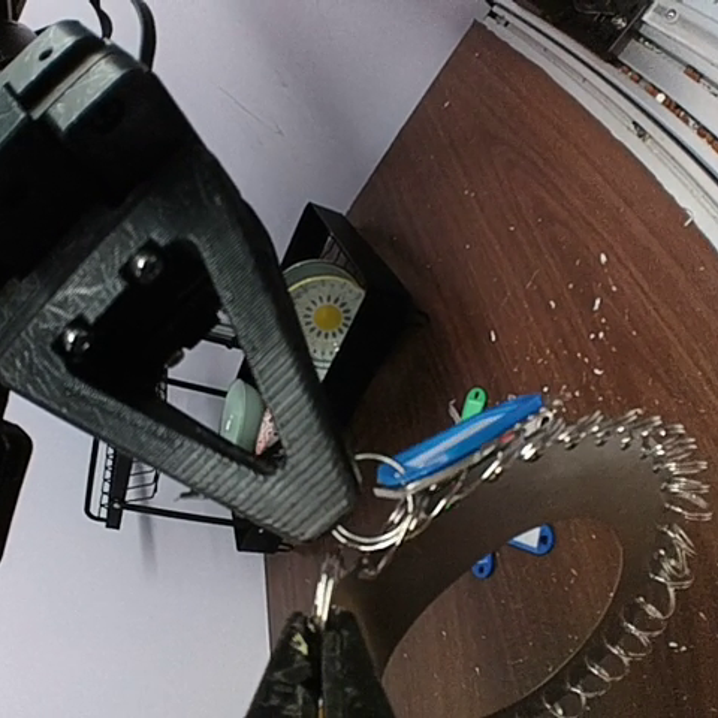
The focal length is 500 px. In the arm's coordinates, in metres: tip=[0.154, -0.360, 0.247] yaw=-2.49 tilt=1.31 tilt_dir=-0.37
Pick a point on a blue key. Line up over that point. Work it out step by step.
Blue key: at (459, 442)
Spot straight below the gripper: (414, 628)
Offset right in the image ≈ 0.024 m
Offset up in the image ≈ 0.037 m
Image right, in the arm's axes = (cos(yaw), sin(yaw)) = (cos(-2.49), sin(-2.49)) = (-0.795, -0.606)
Image up, in the arm's axes = (-sin(yaw), cos(yaw)) = (0.606, -0.795)
Move = offset right × image right + offset up × image up = 0.024 × (-0.795, -0.606) + 0.037 × (0.606, -0.795) = (0.003, -0.044) m
New position = tip + move = (0.154, -0.360) + (0.003, -0.044) = (0.157, -0.404) m
Length of the move = √(0.003² + (-0.044)²) = 0.044 m
Lined up to begin with (within 0.02 m)? 0.044 ≥ 0.02, so no
